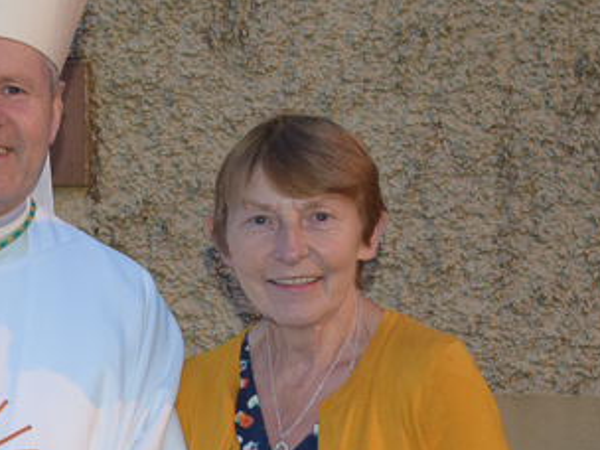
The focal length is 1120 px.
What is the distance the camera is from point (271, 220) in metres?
1.64

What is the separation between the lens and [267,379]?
5.66ft

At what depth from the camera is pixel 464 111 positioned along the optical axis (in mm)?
2466

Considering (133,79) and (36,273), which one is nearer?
(36,273)

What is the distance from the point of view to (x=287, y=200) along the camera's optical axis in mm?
1615

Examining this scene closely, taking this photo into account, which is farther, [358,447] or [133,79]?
[133,79]

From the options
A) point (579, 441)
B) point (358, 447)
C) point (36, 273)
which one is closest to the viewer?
point (358, 447)

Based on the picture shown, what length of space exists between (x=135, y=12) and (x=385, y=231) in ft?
2.41

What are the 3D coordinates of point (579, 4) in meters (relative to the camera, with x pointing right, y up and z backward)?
(0.58, 0.46, -2.48)

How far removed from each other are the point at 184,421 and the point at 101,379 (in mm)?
158

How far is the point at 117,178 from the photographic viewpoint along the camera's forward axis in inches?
97.1

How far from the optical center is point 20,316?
181cm

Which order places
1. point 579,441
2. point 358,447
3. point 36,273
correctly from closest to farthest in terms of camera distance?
point 358,447
point 36,273
point 579,441

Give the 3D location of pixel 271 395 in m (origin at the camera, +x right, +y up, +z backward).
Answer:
(-0.04, -0.26, -1.70)

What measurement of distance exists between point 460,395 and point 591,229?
1.00 metres

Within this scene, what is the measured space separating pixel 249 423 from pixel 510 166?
103 centimetres

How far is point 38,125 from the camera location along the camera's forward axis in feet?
5.87

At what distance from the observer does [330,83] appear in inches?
97.0

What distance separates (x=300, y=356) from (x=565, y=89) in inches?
41.4

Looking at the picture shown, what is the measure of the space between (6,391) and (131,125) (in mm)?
898

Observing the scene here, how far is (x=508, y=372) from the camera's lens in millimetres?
2442

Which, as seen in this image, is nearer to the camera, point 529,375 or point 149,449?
point 149,449

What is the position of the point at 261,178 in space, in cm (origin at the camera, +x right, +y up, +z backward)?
(-6, 7, -163)
